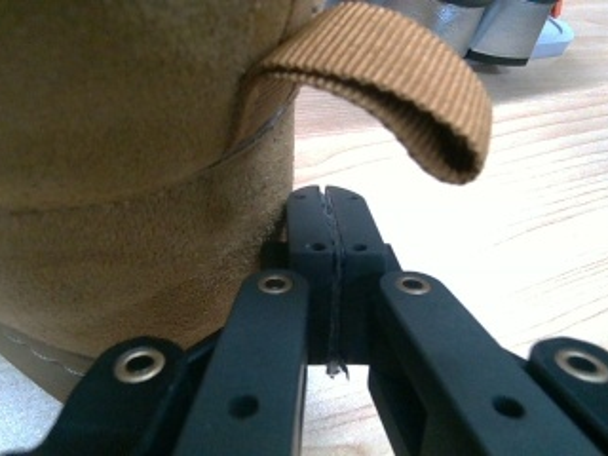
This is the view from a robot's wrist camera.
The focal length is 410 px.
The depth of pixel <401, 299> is 0.073 metres.
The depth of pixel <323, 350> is 0.088 metres.
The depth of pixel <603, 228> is 0.230 metres.
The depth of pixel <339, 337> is 0.088 metres.
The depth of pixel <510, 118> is 0.270 metres.
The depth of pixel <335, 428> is 0.142 metres.
